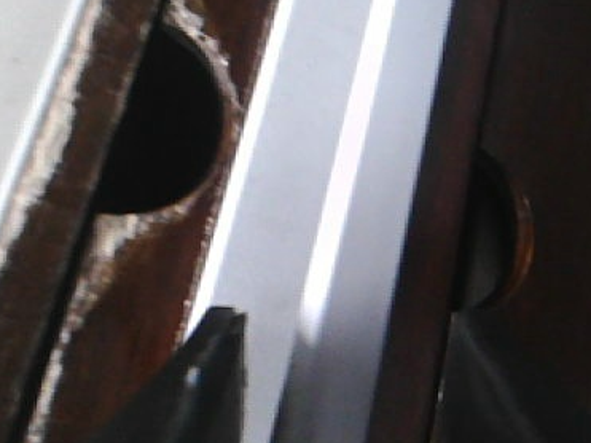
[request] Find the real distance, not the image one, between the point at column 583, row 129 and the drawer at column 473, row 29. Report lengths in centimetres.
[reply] 4.2 cm
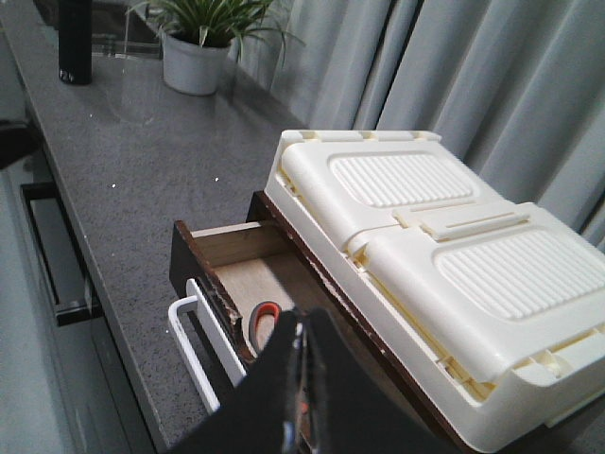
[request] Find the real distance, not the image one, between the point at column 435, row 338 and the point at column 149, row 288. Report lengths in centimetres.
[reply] 43.4 cm
